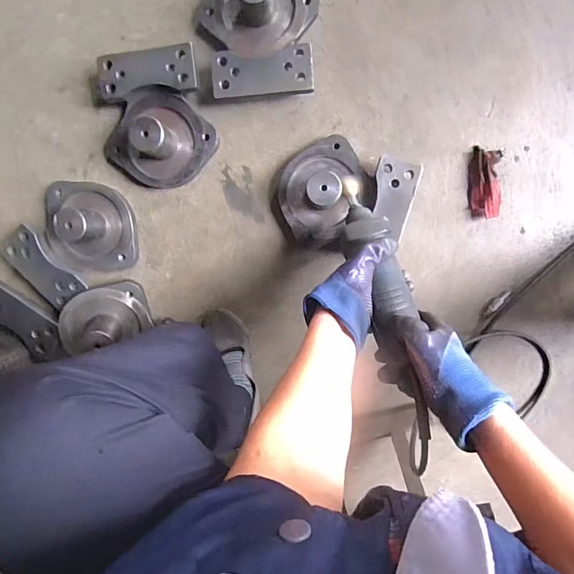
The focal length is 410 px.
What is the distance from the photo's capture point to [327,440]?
1.141 feet

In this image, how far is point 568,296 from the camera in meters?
0.646

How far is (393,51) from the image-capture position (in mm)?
616

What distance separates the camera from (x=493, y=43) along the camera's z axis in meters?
0.605

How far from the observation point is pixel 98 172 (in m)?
0.658

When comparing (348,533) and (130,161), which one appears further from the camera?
(130,161)

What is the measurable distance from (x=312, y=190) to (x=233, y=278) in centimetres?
19.9

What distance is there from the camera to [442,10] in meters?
0.604

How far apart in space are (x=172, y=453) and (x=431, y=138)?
0.559 meters

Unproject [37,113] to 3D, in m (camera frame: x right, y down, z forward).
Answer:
(-0.392, -0.273, 0.651)

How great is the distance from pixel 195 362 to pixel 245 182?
306 millimetres

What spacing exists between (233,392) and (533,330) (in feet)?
1.563

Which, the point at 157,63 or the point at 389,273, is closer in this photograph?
the point at 389,273

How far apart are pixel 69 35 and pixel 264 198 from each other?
0.380 m

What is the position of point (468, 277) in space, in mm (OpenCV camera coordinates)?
(285, -16, 652)

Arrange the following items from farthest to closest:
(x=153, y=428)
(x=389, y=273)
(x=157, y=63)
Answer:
(x=157, y=63), (x=389, y=273), (x=153, y=428)

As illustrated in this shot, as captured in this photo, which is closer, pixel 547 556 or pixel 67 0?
pixel 547 556

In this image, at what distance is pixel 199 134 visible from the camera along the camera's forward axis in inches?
24.74

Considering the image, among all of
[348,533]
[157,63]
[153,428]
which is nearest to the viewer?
[348,533]

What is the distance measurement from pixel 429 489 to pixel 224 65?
0.768 m

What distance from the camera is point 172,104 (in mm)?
610

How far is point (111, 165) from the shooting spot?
2.139 feet

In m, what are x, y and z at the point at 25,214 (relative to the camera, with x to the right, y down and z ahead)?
(-0.421, -0.117, 0.668)
